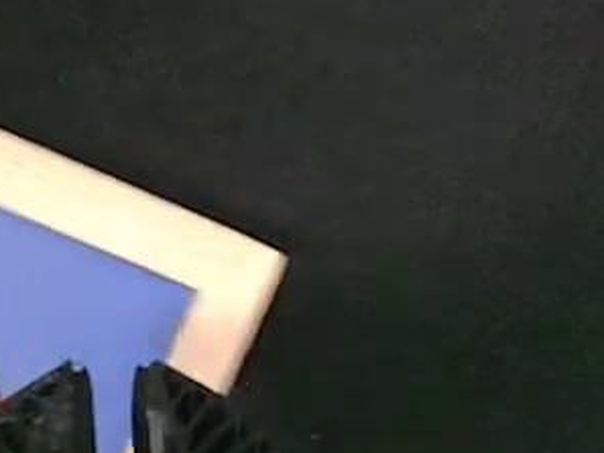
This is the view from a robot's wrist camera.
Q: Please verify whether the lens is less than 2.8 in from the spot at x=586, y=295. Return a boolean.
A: False
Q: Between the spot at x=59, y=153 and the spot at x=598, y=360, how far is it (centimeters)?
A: 9.6 cm.
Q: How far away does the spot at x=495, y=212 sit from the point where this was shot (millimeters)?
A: 159 mm.
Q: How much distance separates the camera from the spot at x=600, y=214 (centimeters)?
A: 16.2 cm.
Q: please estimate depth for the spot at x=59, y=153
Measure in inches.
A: 5.7 in.
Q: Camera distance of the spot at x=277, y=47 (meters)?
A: 0.151 m.
